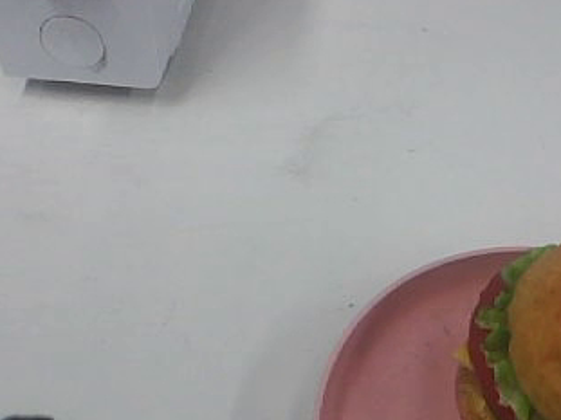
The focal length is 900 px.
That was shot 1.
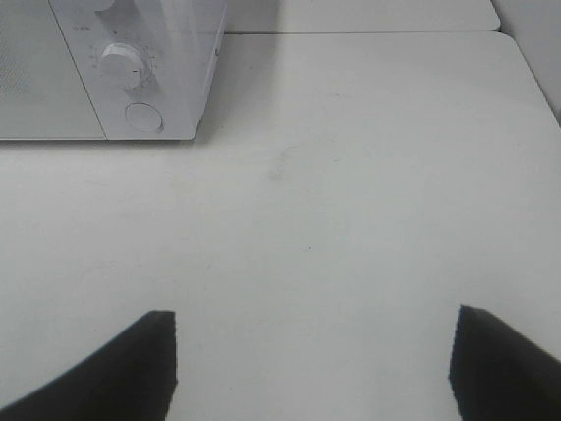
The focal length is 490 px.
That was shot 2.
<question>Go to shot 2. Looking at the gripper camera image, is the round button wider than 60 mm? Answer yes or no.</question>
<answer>no</answer>
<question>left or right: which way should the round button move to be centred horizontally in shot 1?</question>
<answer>right</answer>
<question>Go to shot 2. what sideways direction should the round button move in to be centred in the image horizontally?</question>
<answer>right</answer>
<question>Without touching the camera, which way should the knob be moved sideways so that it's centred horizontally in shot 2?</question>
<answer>right</answer>
